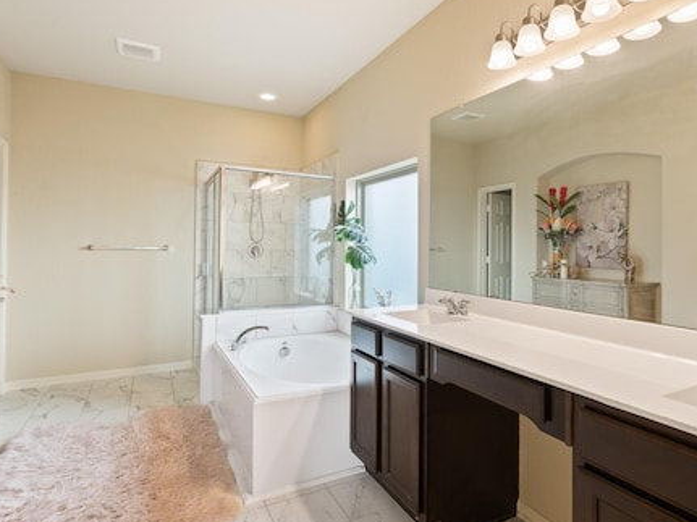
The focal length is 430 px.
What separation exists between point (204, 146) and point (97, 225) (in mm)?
1182

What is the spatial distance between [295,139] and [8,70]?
2.37m

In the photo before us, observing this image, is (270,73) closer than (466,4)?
No

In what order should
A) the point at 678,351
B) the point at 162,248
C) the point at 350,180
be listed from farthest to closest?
1. the point at 162,248
2. the point at 350,180
3. the point at 678,351

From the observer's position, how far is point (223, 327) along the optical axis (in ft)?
11.1

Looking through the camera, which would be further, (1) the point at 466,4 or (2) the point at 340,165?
(2) the point at 340,165

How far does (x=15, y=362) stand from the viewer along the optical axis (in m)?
3.85

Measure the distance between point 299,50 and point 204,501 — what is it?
112 inches

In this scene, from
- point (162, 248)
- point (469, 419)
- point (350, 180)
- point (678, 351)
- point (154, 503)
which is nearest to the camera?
point (678, 351)

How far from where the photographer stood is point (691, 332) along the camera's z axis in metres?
1.24

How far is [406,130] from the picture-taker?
2.69 metres

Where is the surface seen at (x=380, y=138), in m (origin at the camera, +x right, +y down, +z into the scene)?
(0.24, -0.87, 3.02)

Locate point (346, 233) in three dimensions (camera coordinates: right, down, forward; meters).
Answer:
(0.00, -0.21, 3.31)

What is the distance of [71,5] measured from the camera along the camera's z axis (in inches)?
106

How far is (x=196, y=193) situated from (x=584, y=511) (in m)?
4.06

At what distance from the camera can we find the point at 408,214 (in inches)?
113

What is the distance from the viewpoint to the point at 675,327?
4.23 feet

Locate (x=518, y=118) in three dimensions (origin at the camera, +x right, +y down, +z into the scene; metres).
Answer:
(0.78, -0.65, 1.87)

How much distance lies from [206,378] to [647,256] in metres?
3.06

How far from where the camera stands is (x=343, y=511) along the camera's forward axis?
2021mm

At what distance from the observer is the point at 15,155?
3782 millimetres

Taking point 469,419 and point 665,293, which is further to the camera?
point 469,419

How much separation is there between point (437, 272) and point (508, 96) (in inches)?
39.5
